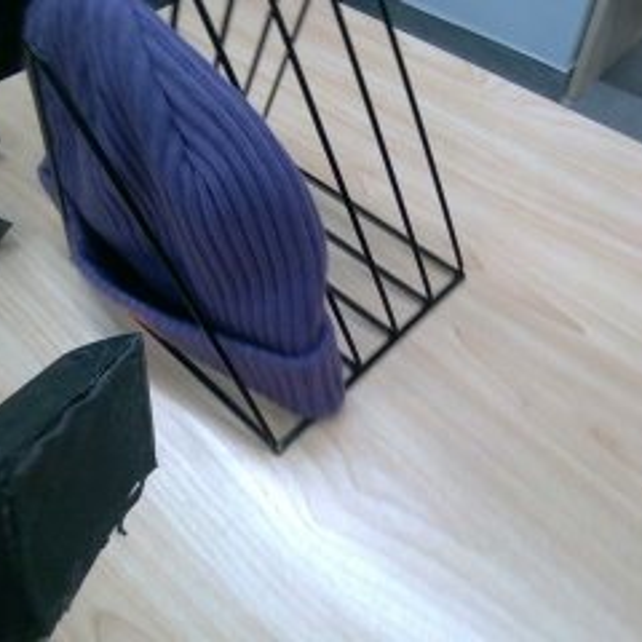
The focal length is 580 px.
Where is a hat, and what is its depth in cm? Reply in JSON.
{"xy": [188, 212], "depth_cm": 21.6}
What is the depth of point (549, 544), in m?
0.27
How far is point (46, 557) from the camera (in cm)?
6.3
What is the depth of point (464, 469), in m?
0.29
